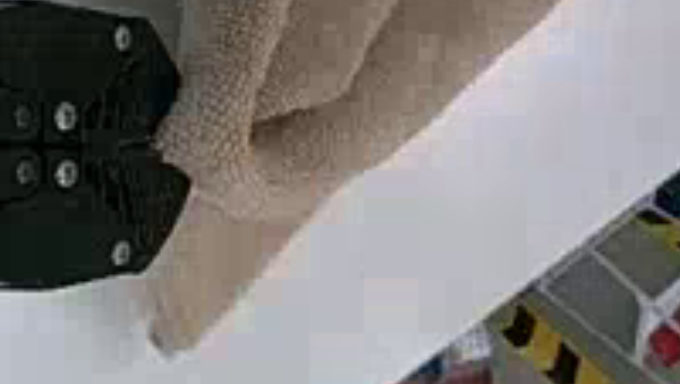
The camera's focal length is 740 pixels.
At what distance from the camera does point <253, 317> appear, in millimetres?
The depth is 427 millimetres.

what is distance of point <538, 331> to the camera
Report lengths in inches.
89.8 inches from the camera.

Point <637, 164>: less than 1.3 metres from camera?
yep

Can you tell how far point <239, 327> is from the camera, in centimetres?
42.4 centimetres, roughly.

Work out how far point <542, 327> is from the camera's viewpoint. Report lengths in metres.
Depth: 2.281 metres.

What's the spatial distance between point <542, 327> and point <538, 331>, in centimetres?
Looks like 1.5 centimetres.

